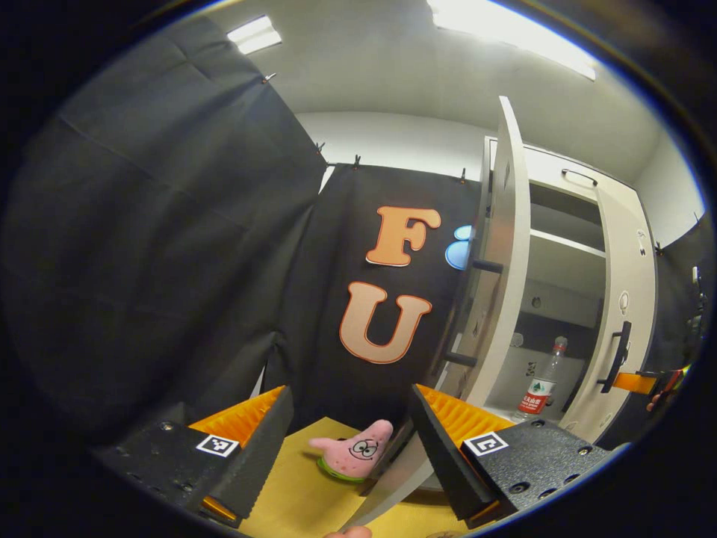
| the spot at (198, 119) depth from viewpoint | 40 cm. |
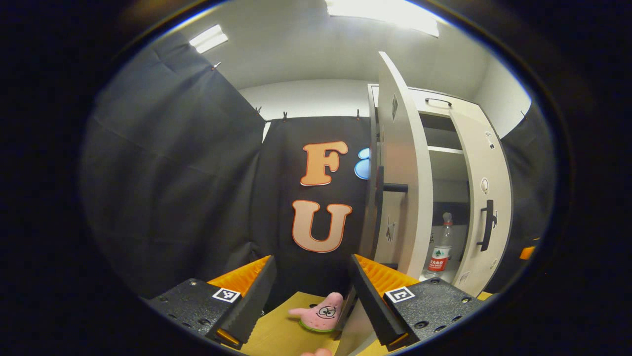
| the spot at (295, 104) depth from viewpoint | 137 cm. |
